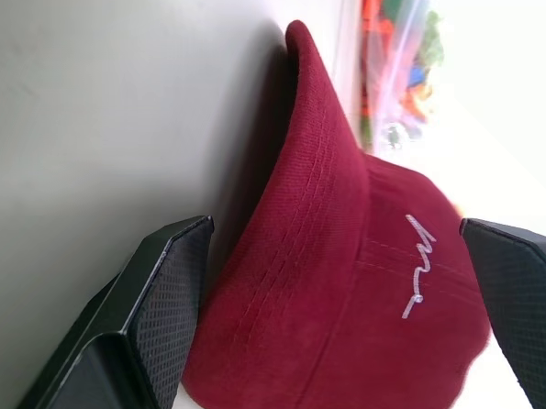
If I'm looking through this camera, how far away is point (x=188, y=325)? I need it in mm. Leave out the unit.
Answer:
79
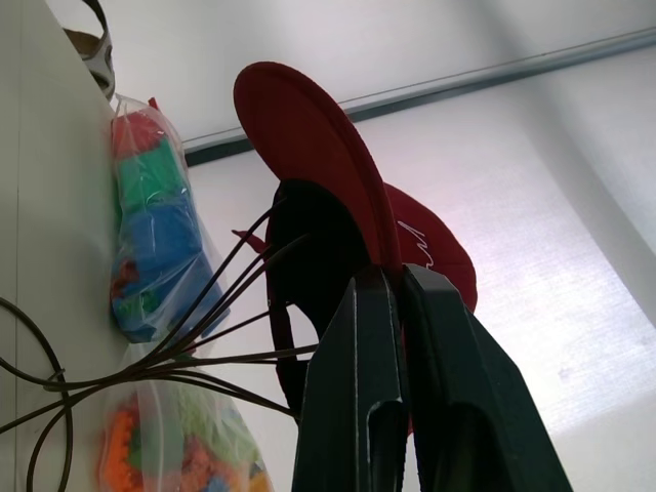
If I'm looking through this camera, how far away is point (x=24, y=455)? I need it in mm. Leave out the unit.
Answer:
234
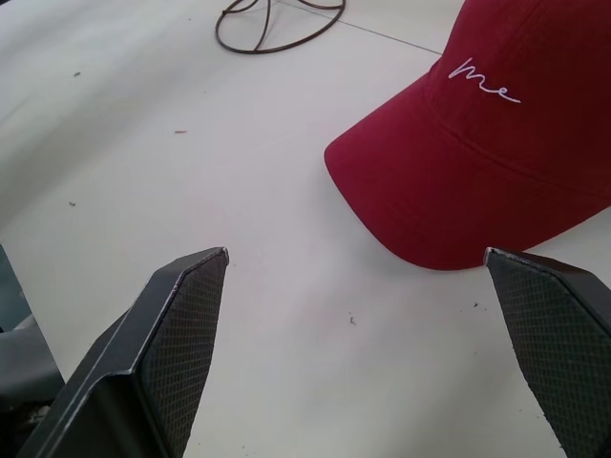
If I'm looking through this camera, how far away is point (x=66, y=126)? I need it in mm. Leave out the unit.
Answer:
376
